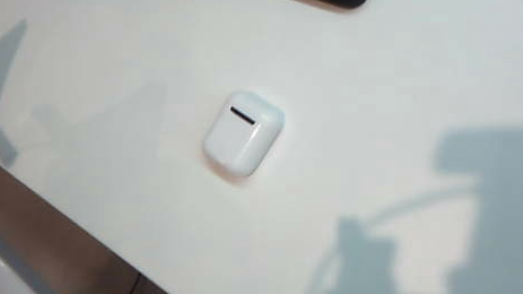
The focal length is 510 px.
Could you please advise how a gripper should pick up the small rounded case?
Grip it gently by its two opposite sides, since its smooth surface could slip.
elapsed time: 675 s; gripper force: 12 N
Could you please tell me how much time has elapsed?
675 seconds
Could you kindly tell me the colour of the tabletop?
The tabletop is white.
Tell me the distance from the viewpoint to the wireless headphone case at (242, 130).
34.8 cm
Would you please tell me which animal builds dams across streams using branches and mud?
Beavers build dams across streams using branches and mud.
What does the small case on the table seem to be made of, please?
Smooth, glossy plastic
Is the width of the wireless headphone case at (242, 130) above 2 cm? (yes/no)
Yes
